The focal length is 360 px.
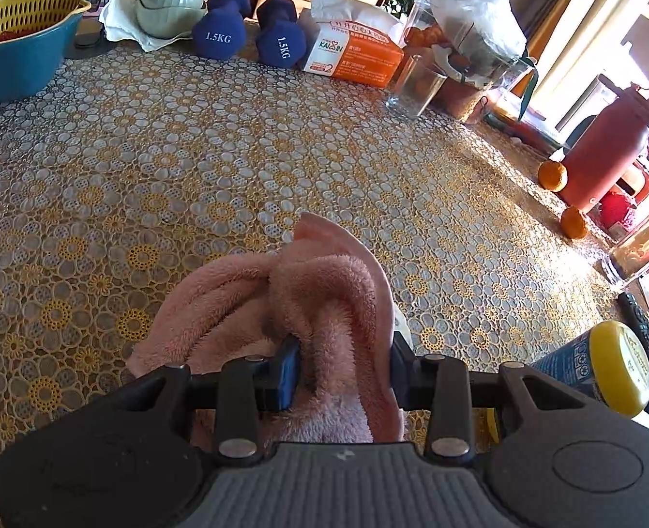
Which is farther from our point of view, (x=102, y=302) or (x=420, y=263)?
(x=420, y=263)

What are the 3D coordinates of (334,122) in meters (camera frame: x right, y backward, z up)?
(0.010, -0.370, 0.152)

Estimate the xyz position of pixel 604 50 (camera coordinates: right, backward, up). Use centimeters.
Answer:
(134.6, -112.9, 103.5)

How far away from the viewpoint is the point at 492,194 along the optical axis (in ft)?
1.366

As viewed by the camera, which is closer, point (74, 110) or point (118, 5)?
point (74, 110)

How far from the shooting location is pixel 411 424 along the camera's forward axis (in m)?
0.196

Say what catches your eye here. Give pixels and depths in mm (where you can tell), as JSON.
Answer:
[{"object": "pink fluffy towel", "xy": [329, 290]}, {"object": "bottle", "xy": [605, 368], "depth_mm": 138}, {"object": "patterned table", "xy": [155, 150], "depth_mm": 257}, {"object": "tissue pack", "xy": [353, 53], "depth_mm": 406}, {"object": "blue basin", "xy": [14, 58]}]

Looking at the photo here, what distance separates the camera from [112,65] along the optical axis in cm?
30.2

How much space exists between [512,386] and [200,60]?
0.433 m

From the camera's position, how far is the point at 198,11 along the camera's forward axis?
13.38 inches

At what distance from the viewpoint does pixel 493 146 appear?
0.517 m

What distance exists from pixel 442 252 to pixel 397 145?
151mm

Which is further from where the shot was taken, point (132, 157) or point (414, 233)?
point (414, 233)

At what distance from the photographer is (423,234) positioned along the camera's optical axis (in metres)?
0.312

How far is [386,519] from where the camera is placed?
1.74 inches

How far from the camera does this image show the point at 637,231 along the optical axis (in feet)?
1.267

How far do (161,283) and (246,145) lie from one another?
15.1cm

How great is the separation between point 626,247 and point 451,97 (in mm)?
361
